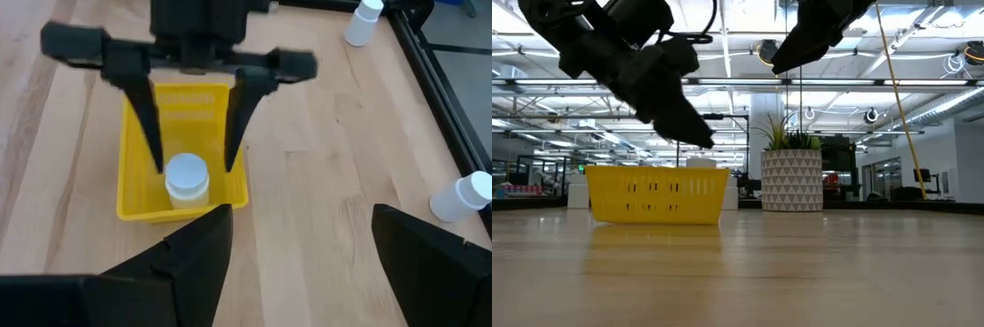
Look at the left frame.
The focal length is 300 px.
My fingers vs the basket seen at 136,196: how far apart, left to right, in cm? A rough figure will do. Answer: To line the gripper up with the basket seen at 136,196, it needs to move 15 cm to the left.
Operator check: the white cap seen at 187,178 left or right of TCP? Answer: Relative to the gripper, the white cap seen at 187,178 is on the left.
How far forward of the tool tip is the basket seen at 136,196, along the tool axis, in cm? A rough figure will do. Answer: Looking down the gripper's axis, the fingertips are behind the basket seen at 136,196 by 17 cm.
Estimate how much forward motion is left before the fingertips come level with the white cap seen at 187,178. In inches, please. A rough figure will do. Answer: The white cap seen at 187,178 lies ahead of the gripper tips, along the gripper axis, by 5 in.
